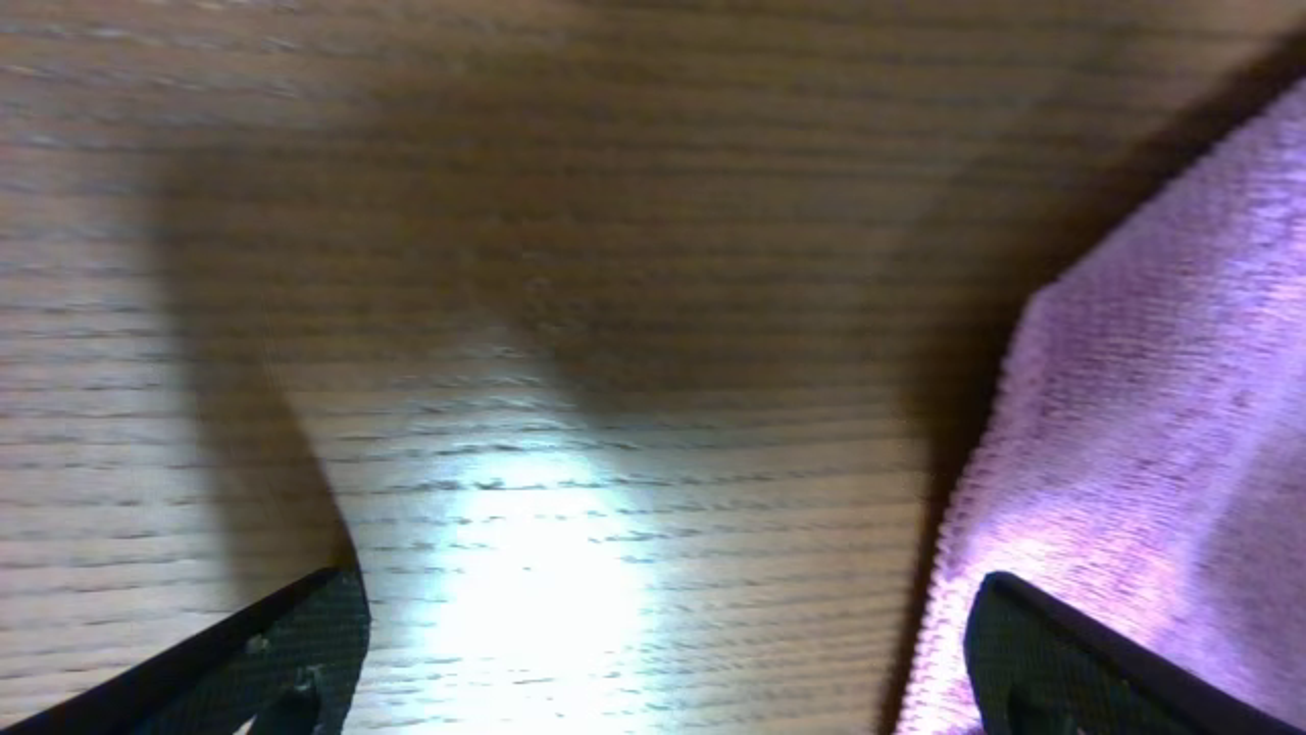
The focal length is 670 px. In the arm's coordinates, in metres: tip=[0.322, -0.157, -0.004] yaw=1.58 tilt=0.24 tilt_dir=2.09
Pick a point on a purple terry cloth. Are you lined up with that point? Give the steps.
Purple terry cloth: at (1131, 497)
Spot straight below the gripper: (640, 567)
Offset right in the image ≈ 0.082 m
Offset up in the image ≈ 0.007 m
Image right, in the arm's axes = (cos(yaw), sin(yaw)) = (cos(1.58), sin(1.58)) = (-0.009, 1.000)
Image up, in the arm's axes = (-sin(yaw), cos(yaw)) = (-1.000, -0.009)
Move = offset right × image right + offset up × image up = 0.082 × (-0.009, 1.000) + 0.007 × (-1.000, -0.009) = (-0.008, 0.082) m
New position = tip + move = (0.322, -0.157) + (-0.008, 0.082) = (0.314, -0.075) m
Length of the move = √((-0.008)² + 0.082²) = 0.082 m
Lined up (within 0.02 m)? 0.082 ≥ 0.02, so no
